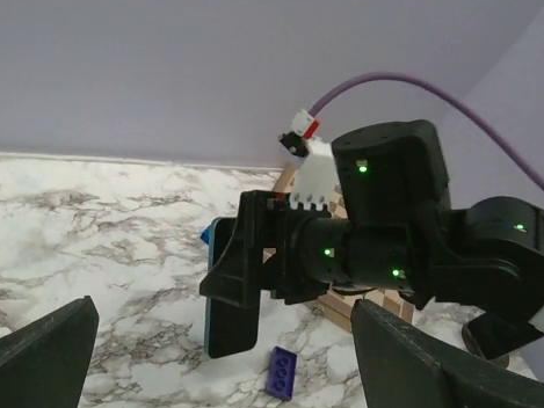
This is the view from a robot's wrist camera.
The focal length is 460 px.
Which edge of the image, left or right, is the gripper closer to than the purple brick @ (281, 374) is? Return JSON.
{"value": "left"}
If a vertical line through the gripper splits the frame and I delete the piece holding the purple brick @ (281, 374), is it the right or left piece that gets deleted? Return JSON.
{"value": "right"}
